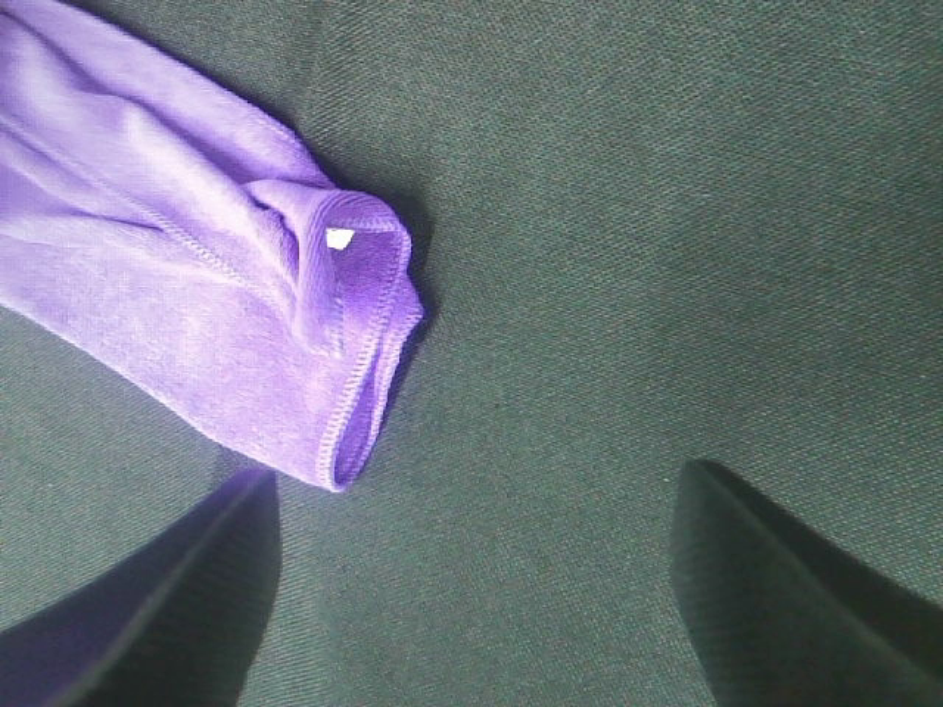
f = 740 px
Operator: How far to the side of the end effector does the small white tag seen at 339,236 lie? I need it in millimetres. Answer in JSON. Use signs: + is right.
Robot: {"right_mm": -45}
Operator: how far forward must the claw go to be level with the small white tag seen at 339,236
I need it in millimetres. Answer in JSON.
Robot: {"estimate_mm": 165}
